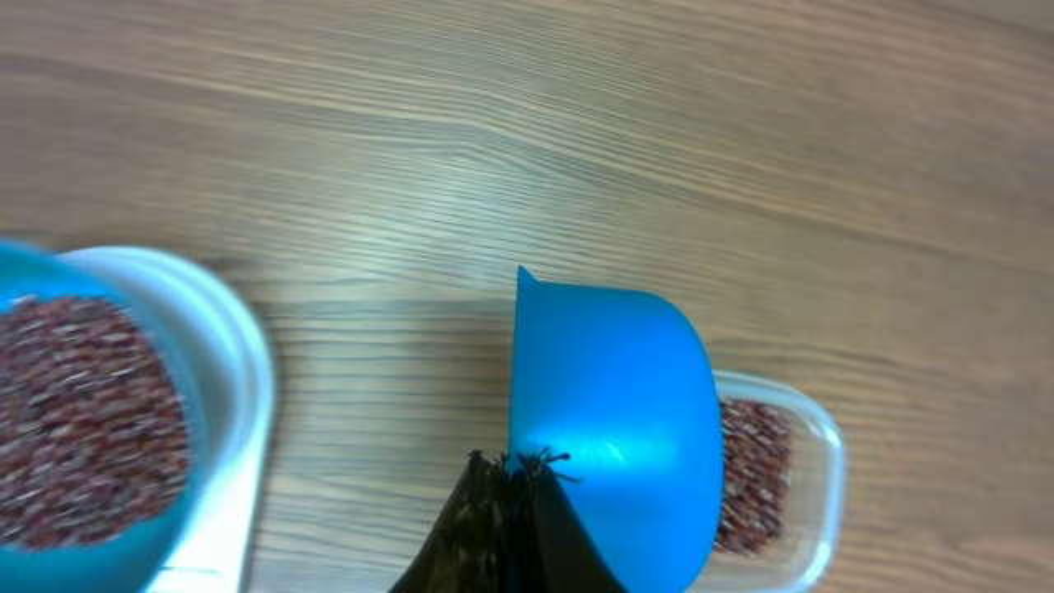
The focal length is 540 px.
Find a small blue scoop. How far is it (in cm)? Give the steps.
Position in the image: (613, 376)
Endpoints: (511, 427), (720, 437)
Span in the image = sqrt((720 - 511)^2 + (437 - 427)^2) = 209 px
Real span ≈ 4.4 cm
Depth = focal length * real span / span in the image = 540 * 4.4 / 209 = 11.4 cm
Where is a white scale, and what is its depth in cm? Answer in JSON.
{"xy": [221, 336], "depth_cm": 26.7}
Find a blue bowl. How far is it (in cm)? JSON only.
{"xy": [116, 567], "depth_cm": 24.4}
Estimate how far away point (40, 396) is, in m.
0.24
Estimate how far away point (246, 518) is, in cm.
28.7
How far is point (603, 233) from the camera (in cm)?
33.8
